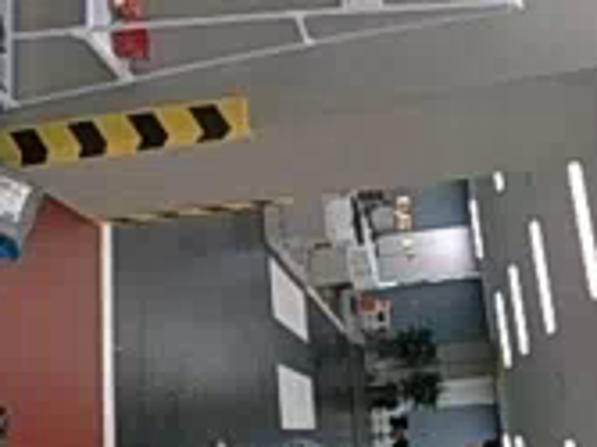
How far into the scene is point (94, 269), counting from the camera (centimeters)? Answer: 302.3 cm
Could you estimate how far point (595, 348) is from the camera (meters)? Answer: 6.513 m
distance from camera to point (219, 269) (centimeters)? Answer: 508.2 cm
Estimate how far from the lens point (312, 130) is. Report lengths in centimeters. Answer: 231.2 cm
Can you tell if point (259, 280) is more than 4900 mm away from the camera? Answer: yes
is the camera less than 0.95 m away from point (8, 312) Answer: no
